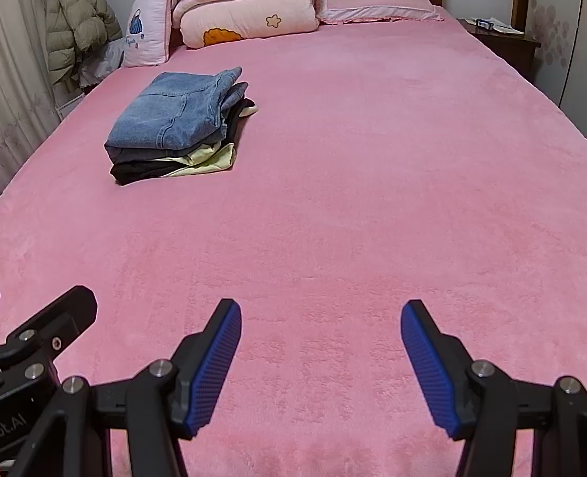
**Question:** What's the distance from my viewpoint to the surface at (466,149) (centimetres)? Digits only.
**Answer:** 50.6

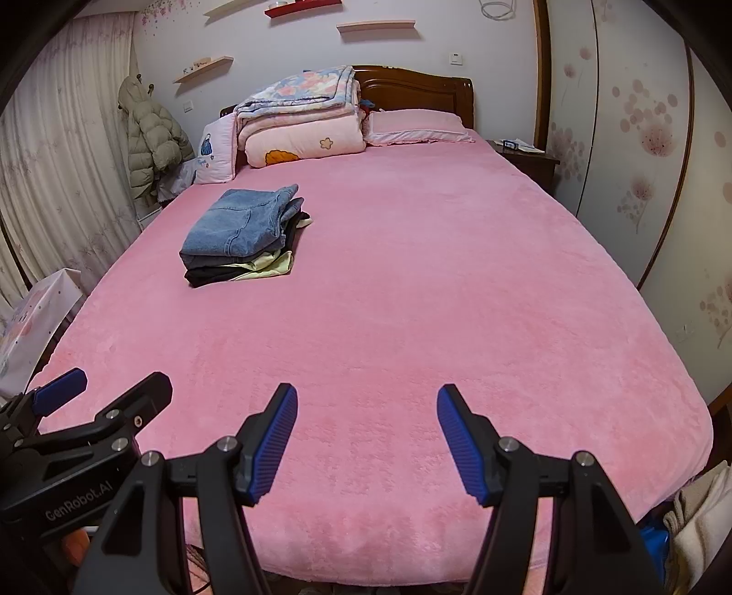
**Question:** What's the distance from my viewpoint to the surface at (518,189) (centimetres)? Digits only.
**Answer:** 80.7

